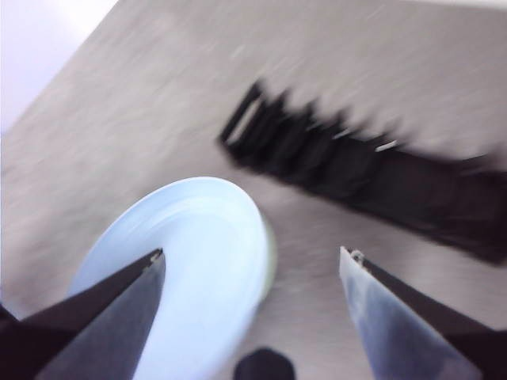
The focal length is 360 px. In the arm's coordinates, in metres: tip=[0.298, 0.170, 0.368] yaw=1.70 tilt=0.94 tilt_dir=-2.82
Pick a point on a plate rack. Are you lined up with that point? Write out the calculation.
Plate rack: pixel (357, 175)
Spot straight below the gripper: (332, 358)
Gap right in the picture ~ 0.060 m
Gap up in the picture ~ 0.220 m
Picture right, in the arm's axes = (cos(yaw), sin(yaw)) = (cos(1.70), sin(1.70)) = (-0.129, 0.992)
Picture up, in the arm's axes = (-sin(yaw), cos(yaw)) = (-0.992, -0.129)
Move = gap right * picture right + gap up * picture up = 0.060 * (-0.129, 0.992) + 0.220 * (-0.992, -0.129) = (-0.226, 0.031) m
Goal = tip + move = (0.298, 0.170) + (-0.226, 0.031) = (0.072, 0.201) m
Length of the move = sqrt((-0.226)**2 + 0.031**2) = 0.228 m
Lined up (within 0.02 m)? 0.228 >= 0.02, so no
